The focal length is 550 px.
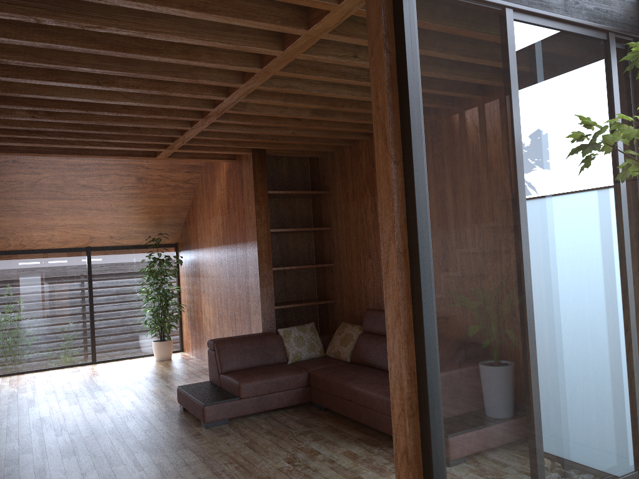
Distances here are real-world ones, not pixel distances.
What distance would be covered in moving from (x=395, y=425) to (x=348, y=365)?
8.51 ft

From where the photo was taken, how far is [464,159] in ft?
6.01

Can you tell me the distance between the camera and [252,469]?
3299 millimetres

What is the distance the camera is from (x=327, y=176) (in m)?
5.80

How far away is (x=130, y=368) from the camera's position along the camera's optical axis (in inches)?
271

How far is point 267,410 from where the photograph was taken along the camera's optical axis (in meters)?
4.41

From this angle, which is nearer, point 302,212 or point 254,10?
point 254,10

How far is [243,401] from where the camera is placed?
170 inches

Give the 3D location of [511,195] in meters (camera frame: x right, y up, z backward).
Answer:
(0.55, 0.14, -1.67)

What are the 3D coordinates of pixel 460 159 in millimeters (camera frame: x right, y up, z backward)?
(440, 279, -1851)

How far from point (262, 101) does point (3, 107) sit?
1.61 meters

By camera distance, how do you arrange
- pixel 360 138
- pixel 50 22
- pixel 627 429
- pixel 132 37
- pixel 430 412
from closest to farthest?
1. pixel 627 429
2. pixel 430 412
3. pixel 50 22
4. pixel 132 37
5. pixel 360 138

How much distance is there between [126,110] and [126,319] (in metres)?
4.51

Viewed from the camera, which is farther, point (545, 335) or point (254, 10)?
point (254, 10)

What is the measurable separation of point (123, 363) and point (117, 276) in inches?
46.8

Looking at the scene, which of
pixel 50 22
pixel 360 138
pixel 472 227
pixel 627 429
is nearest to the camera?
pixel 627 429

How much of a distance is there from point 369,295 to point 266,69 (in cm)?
270

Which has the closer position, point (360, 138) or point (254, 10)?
point (254, 10)

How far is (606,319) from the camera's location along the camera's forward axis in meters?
1.41

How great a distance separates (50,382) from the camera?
20.6 ft

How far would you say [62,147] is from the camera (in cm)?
495

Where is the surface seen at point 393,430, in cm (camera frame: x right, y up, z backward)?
(25, -72, -211)

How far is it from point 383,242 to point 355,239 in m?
3.26
